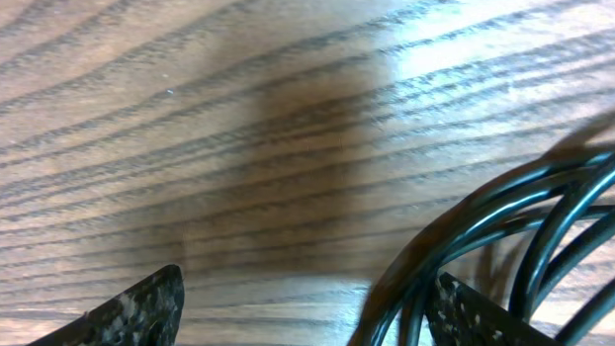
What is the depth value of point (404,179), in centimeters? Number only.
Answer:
9.0
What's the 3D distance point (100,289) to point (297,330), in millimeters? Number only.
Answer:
68
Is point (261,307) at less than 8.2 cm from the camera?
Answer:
No.
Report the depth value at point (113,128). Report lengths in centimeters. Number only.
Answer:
9.5
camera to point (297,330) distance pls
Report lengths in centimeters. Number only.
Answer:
10.4
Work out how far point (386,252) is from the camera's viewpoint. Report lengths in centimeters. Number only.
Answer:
9.5
